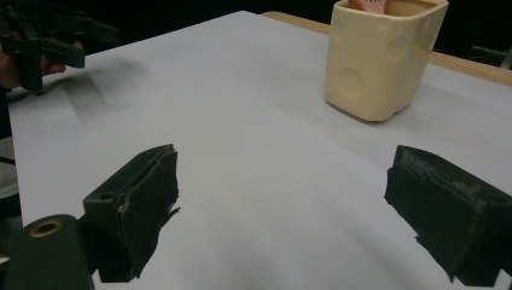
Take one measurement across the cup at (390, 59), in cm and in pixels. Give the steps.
Actual span ≈ 9.5 cm
Edges: (327, 54), (426, 62)
Apparent span = sqrt((426 - 327)^2 + (62 - 54)^2) = 99 px
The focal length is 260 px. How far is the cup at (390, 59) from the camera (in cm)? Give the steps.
Depth = focal length * actual span / apparent span = 260 * 9.5 / 99 = 24.9 cm
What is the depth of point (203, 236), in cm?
19.7
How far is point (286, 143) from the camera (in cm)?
26.8
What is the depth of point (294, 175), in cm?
23.5
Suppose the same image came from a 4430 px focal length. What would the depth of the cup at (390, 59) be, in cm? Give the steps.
Depth = focal length * actual span / apparent span = 4430 * 9.5 / 99 = 425.1 cm
